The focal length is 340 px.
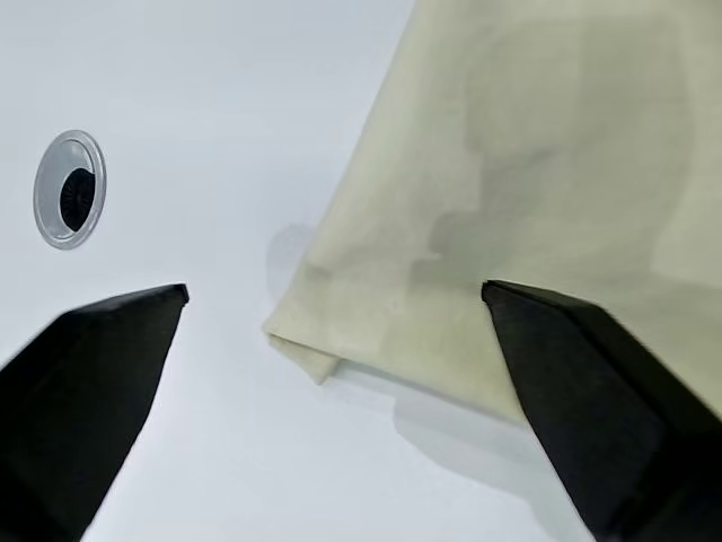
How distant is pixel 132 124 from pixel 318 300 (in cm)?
16.2

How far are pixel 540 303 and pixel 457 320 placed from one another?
0.043 m

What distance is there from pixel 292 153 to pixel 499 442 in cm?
13.4

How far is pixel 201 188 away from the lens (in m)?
0.169

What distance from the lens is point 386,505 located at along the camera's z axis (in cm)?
12.0

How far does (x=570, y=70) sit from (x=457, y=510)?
144mm

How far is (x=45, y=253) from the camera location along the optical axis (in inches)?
8.73

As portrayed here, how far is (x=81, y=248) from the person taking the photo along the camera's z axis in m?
0.207

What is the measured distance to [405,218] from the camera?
12.3cm

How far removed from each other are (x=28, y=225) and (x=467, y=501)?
12.17 inches

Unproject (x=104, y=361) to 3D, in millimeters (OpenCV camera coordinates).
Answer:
(-50, 14, 67)

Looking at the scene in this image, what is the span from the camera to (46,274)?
0.220 m

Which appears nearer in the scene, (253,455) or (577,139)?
(577,139)

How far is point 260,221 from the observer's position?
152 mm

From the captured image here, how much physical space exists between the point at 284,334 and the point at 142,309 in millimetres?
65

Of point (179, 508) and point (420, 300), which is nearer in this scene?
point (420, 300)

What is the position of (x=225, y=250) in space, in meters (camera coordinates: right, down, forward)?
(-0.064, -0.018, 0.160)

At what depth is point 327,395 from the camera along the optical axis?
132mm

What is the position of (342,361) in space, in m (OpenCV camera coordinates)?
(-0.007, 0.028, 0.131)

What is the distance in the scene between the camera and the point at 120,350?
71 mm

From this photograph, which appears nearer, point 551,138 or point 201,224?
point 551,138
